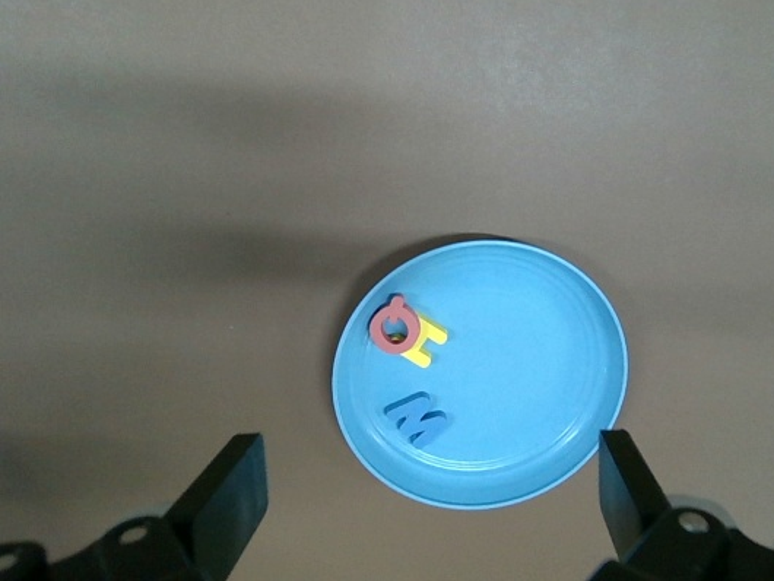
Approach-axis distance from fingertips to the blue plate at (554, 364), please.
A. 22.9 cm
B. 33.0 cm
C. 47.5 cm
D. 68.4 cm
A
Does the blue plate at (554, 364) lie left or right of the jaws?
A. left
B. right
B
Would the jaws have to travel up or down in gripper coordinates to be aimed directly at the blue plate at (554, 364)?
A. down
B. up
A
